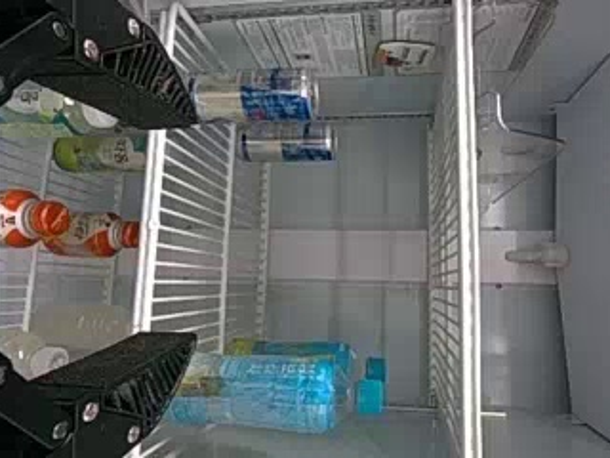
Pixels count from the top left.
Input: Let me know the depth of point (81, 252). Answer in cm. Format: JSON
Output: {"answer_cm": 61.6}
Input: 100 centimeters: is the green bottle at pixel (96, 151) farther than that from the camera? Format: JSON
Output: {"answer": false}
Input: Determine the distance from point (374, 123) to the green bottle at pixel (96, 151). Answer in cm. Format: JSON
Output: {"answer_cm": 43.0}
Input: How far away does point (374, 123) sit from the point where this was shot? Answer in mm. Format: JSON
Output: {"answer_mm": 700}
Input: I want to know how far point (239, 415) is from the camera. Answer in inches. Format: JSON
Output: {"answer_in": 14.8}
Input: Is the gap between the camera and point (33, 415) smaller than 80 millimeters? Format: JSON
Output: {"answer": false}
